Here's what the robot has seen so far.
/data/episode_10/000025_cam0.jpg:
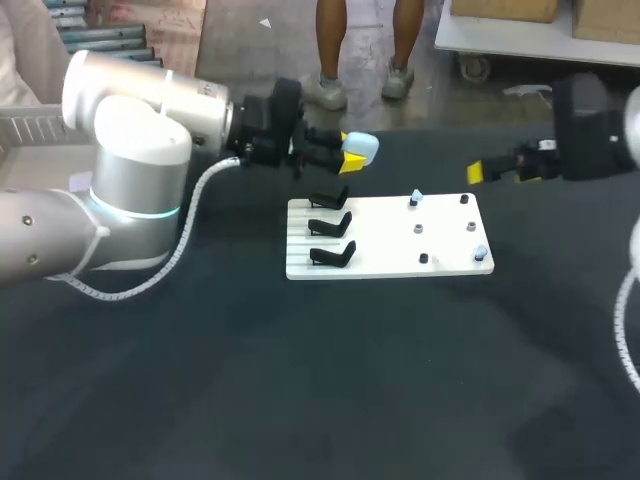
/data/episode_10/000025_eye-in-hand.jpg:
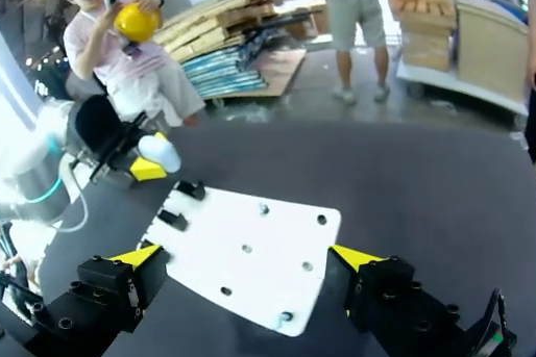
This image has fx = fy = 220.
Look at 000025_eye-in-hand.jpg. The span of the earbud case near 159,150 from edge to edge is 3.0 cm.
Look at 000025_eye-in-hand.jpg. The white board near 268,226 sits 28.2 cm from the camera.
